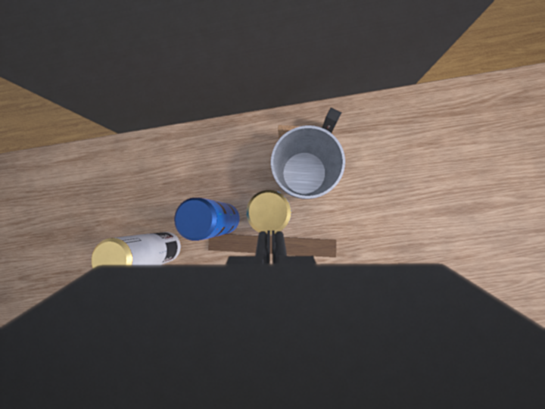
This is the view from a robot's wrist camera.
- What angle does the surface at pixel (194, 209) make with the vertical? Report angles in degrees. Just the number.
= 90
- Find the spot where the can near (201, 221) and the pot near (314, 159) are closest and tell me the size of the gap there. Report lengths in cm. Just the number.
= 8
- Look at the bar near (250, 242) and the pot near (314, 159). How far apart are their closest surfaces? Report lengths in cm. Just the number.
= 7
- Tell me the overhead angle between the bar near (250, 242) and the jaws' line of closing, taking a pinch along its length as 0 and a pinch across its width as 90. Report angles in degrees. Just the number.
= 3
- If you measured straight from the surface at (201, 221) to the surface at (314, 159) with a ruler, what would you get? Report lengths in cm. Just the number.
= 22
